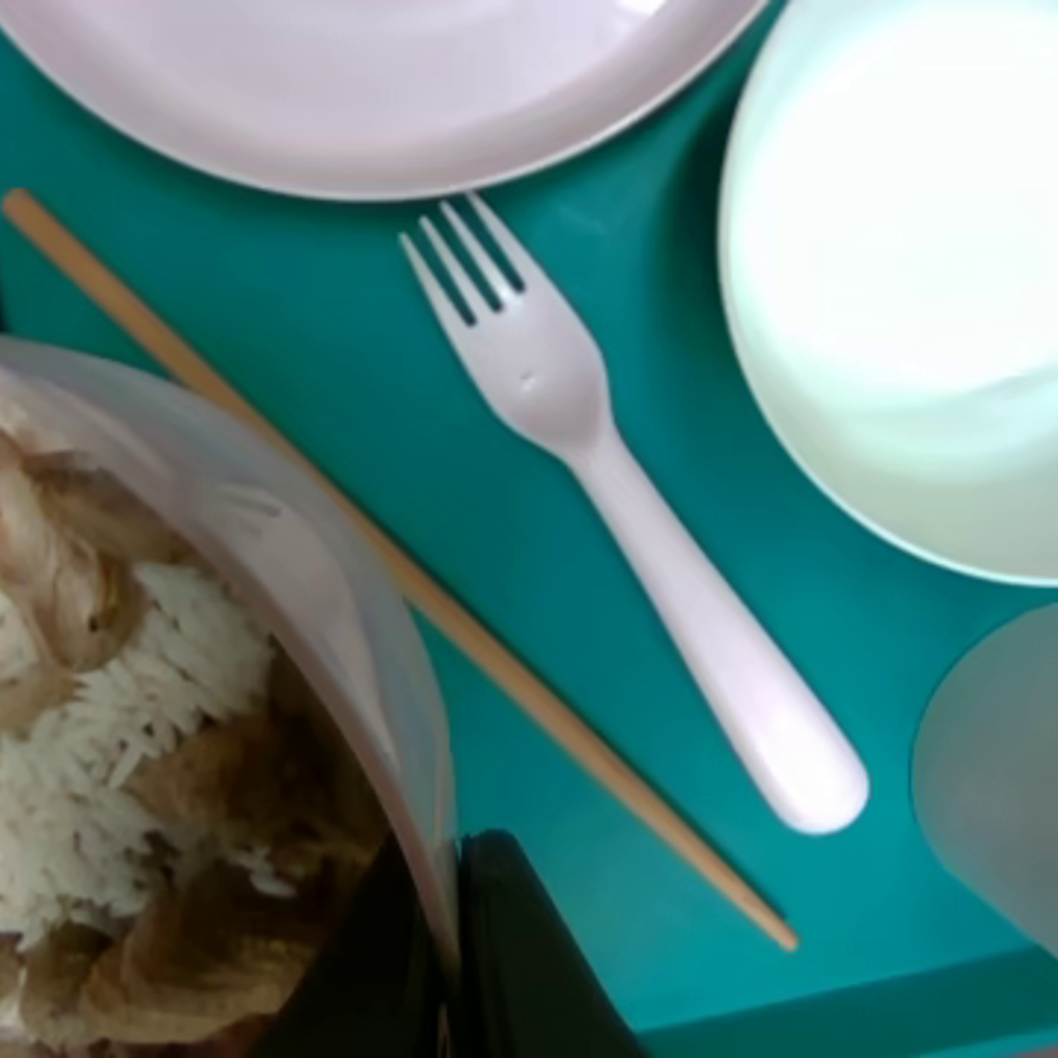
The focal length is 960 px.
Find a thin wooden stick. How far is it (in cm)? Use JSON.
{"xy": [27, 216], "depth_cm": 20.4}
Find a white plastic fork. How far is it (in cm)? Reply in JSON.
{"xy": [524, 348], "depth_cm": 20.2}
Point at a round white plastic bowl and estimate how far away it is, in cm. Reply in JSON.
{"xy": [1053, 239], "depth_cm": 19.4}
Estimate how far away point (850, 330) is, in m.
0.199
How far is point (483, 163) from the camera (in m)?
0.187
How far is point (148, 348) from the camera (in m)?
0.208
